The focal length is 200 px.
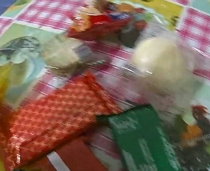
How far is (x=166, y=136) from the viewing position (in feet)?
0.49

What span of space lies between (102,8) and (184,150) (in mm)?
175

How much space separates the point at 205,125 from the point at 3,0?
42.2 centimetres

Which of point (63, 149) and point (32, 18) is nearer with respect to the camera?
point (63, 149)

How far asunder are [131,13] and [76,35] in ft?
0.35

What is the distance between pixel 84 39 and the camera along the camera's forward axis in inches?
8.79

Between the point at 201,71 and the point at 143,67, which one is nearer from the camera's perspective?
the point at 143,67

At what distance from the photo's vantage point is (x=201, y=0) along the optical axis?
0.29 meters

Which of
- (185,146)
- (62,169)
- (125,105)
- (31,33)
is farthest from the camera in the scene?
(31,33)

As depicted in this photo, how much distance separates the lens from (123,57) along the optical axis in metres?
0.23

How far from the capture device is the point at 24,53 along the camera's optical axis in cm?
24.9

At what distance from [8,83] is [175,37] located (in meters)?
0.20

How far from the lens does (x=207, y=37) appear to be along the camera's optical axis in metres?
0.24

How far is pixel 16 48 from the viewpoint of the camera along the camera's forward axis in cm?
25.7

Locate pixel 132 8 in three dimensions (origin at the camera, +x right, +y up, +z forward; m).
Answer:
(0.040, 0.114, 0.279)

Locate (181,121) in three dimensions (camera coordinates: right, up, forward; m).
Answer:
(0.075, -0.035, 0.183)

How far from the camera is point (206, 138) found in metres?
0.17
